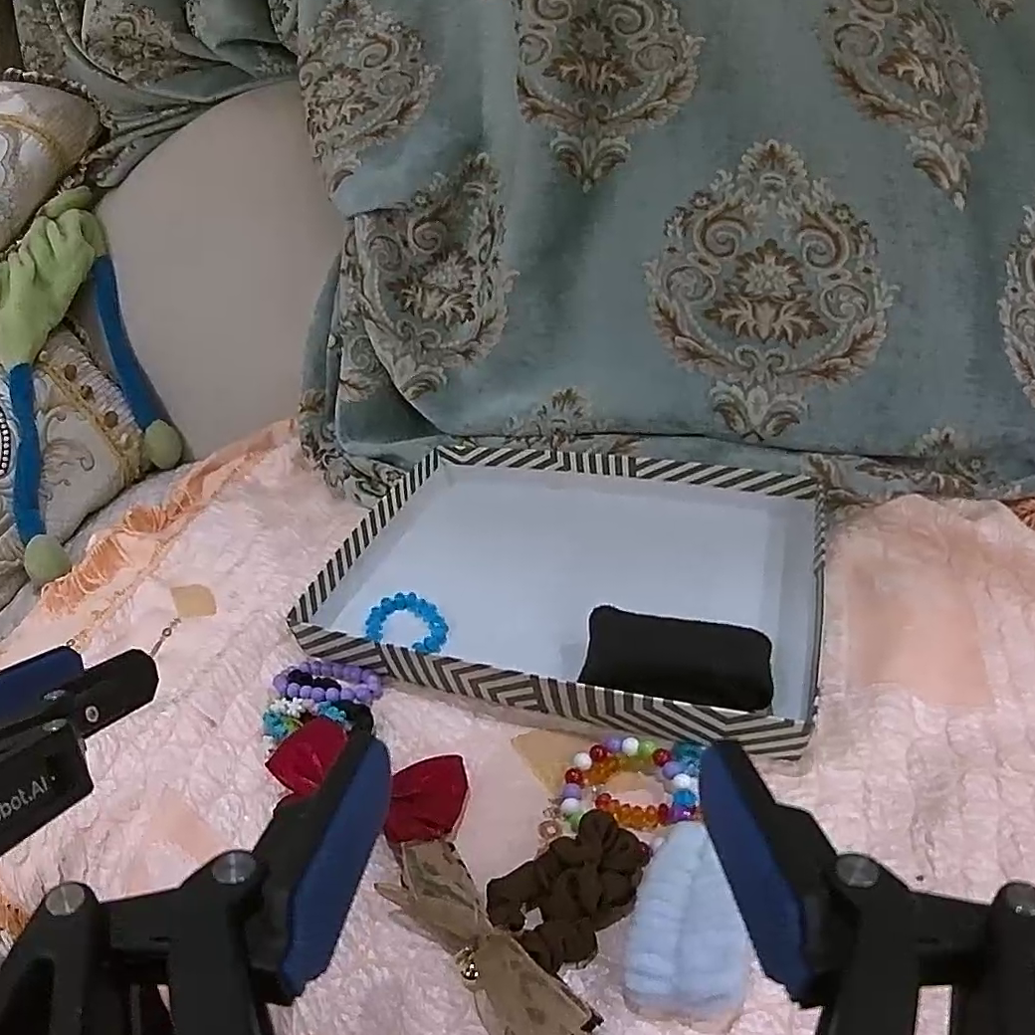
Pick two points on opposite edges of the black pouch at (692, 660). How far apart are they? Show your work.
True size ≈ 10.2 cm
Edges: (588, 644), (770, 673)
Size in the image = sqrt((770 - 588)^2 + (673 - 644)^2) = 184 px
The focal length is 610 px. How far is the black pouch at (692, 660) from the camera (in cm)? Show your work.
Depth = focal length * true size / size in the image = 610 * 10.2 / 184 = 33.8 cm
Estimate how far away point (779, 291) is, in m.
0.426
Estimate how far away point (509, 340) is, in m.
0.514
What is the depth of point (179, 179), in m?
0.582
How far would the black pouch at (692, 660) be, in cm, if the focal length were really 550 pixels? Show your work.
Depth = focal length * true size / size in the image = 550 * 10.2 / 184 = 30.5 cm
